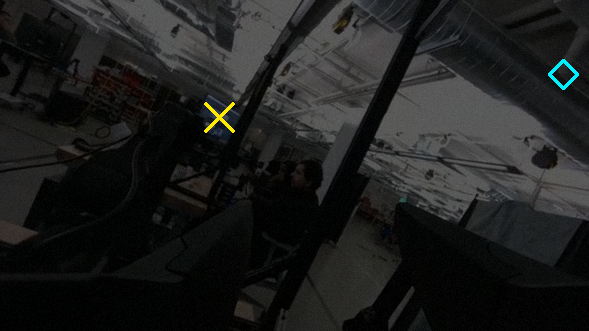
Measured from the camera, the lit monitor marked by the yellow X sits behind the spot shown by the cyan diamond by 0.95 metres.
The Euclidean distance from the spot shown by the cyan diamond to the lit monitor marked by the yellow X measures 2.86 metres.
